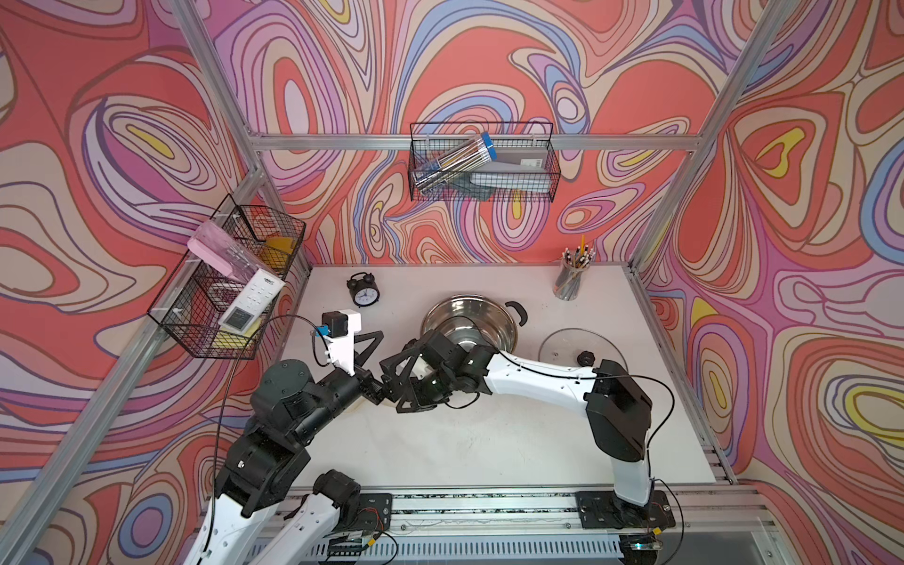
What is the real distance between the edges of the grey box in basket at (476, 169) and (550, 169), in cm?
20.9
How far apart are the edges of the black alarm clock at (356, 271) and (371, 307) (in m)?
0.125
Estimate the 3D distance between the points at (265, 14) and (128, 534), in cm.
100.8
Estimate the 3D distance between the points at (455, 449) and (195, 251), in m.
0.695
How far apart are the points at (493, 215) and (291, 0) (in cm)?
70.5
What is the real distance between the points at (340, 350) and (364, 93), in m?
0.679
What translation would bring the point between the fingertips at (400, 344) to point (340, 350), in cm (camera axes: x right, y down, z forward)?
-7.1, -0.4, -9.7
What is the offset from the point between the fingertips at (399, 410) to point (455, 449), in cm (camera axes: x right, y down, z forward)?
12.4, 11.4, 5.8
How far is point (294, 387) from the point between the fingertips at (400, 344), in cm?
20.6
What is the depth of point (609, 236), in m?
1.187
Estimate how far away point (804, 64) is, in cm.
66.0
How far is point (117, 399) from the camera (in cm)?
54.5
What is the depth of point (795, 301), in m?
0.673
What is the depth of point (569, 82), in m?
0.835
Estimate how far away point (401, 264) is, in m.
1.267
